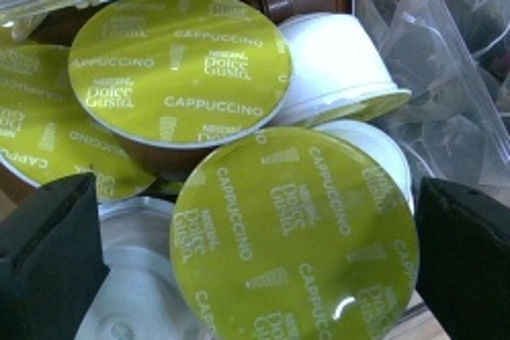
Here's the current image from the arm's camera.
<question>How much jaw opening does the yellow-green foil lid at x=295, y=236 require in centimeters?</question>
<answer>I'd estimate 5.2 centimetres.</answer>
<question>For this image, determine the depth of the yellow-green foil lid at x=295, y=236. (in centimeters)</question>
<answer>That's 9.4 centimetres.</answer>
